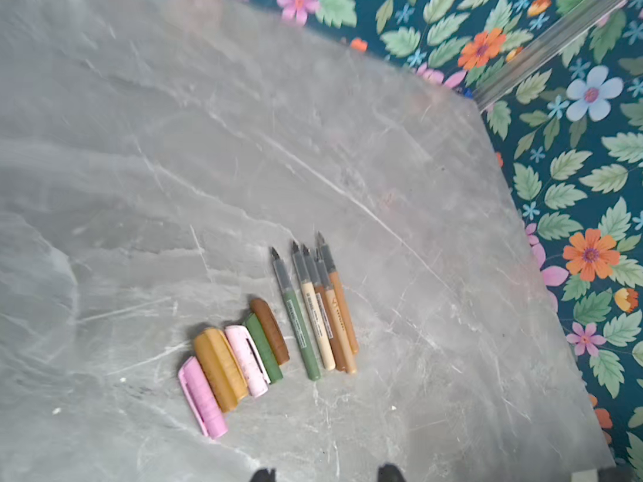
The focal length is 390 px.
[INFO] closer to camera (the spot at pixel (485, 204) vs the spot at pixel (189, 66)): the spot at pixel (189, 66)
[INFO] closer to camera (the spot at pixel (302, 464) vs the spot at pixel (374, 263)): the spot at pixel (302, 464)
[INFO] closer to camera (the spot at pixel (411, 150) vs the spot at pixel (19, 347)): the spot at pixel (19, 347)
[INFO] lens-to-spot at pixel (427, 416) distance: 0.418 meters
